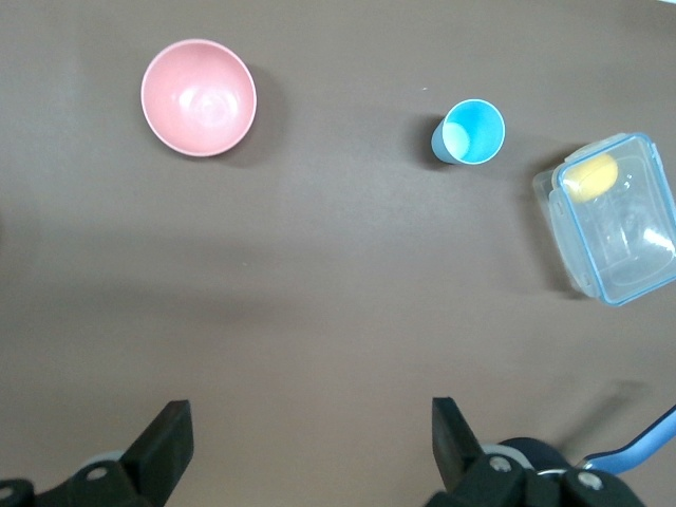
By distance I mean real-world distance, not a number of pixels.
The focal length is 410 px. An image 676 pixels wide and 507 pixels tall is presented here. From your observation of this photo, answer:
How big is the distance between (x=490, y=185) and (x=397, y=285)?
0.638ft

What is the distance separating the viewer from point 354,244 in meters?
0.575

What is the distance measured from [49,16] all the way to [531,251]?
0.719 m

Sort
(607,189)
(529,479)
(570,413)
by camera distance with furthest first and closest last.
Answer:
(570,413)
(607,189)
(529,479)

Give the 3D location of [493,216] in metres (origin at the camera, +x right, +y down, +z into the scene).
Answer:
(0.220, -0.056, 0.585)

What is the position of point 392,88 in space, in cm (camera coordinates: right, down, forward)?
(7.0, -22.7, 55.5)

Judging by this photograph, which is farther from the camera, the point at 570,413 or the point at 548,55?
the point at 570,413

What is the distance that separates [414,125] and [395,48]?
0.105 metres

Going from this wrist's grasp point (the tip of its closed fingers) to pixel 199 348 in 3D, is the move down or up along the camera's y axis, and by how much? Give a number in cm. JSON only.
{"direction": "down", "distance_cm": 7.2}

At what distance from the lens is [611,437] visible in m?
0.638

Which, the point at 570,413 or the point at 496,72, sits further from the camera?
the point at 570,413

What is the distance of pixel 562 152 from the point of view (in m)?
0.581

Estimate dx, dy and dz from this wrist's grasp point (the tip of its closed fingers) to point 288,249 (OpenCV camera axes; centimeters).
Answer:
(-6.1, -6.7, 40.5)

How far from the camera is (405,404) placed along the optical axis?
0.608 meters

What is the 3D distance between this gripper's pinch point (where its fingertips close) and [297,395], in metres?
0.457

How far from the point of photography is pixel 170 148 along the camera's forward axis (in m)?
0.543

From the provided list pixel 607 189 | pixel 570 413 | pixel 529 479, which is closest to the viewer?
pixel 529 479

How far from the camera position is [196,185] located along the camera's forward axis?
552mm

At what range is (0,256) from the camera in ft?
1.786

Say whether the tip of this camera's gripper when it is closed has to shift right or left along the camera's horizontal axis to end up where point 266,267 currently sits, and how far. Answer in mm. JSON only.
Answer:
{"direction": "left", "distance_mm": 92}

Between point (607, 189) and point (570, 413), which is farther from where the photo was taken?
point (570, 413)

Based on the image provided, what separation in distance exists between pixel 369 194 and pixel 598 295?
0.335 metres

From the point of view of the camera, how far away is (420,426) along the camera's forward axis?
0.614 meters

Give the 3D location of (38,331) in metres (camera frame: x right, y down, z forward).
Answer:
(-0.417, 0.105, 0.559)

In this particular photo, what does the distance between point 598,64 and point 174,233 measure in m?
0.636

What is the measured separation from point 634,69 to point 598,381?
463mm

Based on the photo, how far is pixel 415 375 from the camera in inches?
23.78
